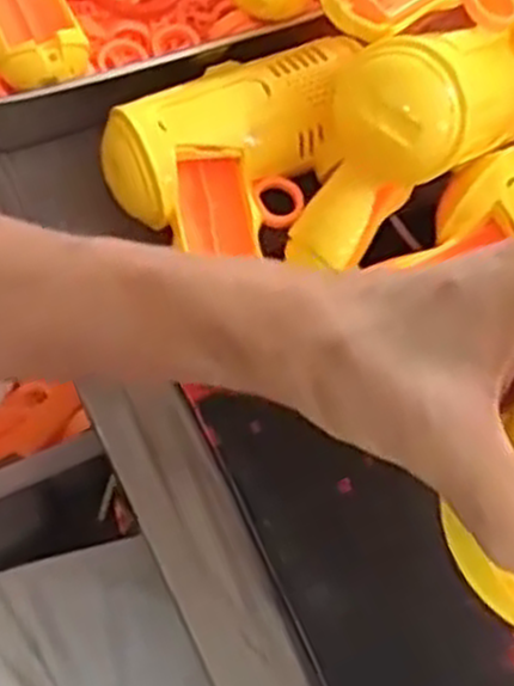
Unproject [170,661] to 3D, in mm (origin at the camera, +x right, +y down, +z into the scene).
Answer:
(-39, 143, 440)

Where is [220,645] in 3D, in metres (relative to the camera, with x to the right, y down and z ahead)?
(-0.014, 0.111, 0.360)

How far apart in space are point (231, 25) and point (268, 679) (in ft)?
0.938

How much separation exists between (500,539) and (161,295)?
11.6 centimetres

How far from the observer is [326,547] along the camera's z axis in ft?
1.256

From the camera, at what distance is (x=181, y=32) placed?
45.0 cm

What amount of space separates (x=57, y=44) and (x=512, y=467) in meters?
0.286

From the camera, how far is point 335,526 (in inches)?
15.21

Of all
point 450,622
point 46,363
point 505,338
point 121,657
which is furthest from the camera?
point 121,657

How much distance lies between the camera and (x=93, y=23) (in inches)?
17.57

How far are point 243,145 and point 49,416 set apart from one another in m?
0.306

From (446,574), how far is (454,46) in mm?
206

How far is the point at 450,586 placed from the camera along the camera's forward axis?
0.368 metres

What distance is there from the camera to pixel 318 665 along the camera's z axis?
1.189 feet

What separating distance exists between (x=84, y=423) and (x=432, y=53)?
0.360 metres

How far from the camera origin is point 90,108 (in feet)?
1.498

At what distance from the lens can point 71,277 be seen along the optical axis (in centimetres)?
27.8

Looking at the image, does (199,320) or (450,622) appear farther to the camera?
(450,622)

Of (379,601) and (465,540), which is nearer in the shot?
(465,540)

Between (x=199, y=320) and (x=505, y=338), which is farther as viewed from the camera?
(x=199, y=320)

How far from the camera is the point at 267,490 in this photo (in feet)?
1.292

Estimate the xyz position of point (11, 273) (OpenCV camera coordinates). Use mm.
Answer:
(-73, -21, 278)

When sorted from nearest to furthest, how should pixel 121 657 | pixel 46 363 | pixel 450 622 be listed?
pixel 46 363
pixel 450 622
pixel 121 657
